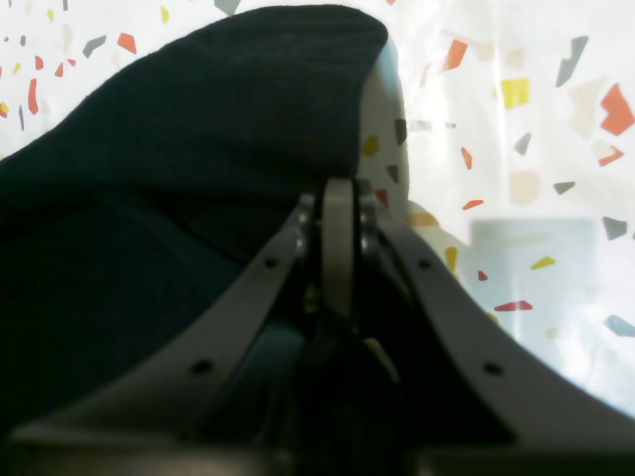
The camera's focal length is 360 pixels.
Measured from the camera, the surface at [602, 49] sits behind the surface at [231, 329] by 4.5 cm.
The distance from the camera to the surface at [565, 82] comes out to 11.8 cm.
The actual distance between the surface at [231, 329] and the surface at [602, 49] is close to 14.3 cm.
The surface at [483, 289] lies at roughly 14.1 cm from the camera.
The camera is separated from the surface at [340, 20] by 14.0 cm.
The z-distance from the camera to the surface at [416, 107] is 14.2 cm.
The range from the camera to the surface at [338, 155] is 13.2 cm.
